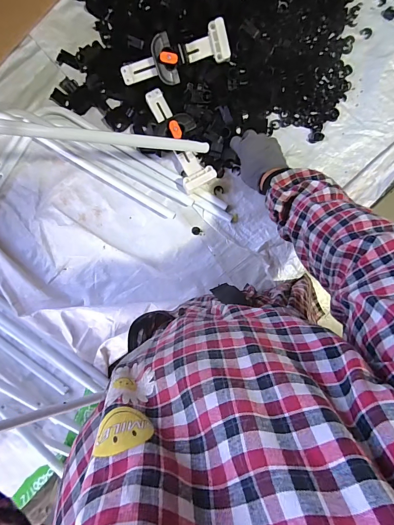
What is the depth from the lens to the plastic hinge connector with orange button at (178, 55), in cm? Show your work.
Opposite edges: (120, 71), (229, 42)
Real span parallel to the image plane ≈ 20.3 cm
Span in pixels = sqrt((229 - 120)^2 + (71 - 42)^2) = 113 px
Focal length ≈ 310 px
Distance = focal length * real span / span in pixels = 310 * 20.3 / 113 = 55.7 cm
